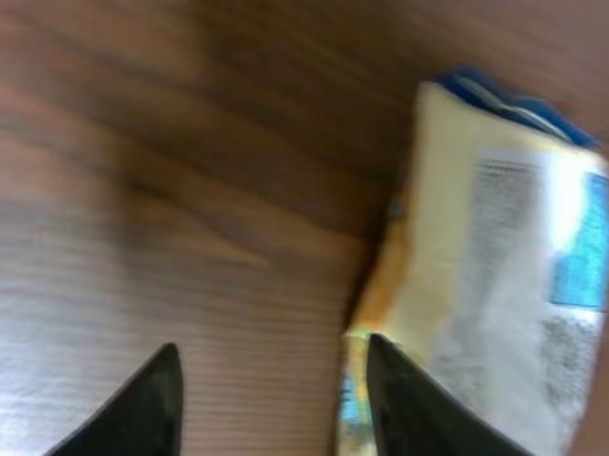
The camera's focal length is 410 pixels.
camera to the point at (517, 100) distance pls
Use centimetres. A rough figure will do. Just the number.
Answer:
22
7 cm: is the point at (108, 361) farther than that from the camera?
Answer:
Yep
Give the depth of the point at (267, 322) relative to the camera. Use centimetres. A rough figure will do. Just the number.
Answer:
17
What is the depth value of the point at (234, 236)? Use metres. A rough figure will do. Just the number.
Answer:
0.15
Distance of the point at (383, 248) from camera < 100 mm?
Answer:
Nope
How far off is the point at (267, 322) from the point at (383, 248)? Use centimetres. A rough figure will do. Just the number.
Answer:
6
